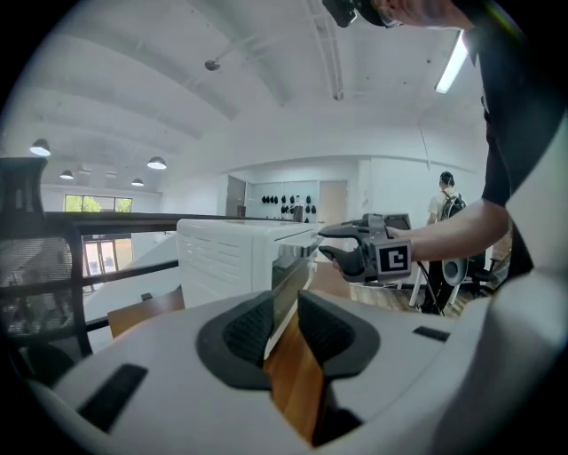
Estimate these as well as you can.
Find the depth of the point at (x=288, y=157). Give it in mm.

I'd estimate 2332 millimetres.

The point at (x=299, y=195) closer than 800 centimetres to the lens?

Yes

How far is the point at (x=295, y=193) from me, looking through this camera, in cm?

The camera is 431.6 centimetres from the point at (x=295, y=193).

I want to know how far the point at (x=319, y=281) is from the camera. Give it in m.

About 0.606 metres.

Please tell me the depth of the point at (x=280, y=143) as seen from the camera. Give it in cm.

The point at (x=280, y=143) sits about 239.0 centimetres away.

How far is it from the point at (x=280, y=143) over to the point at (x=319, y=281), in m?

About 2.615 metres, straight-line.

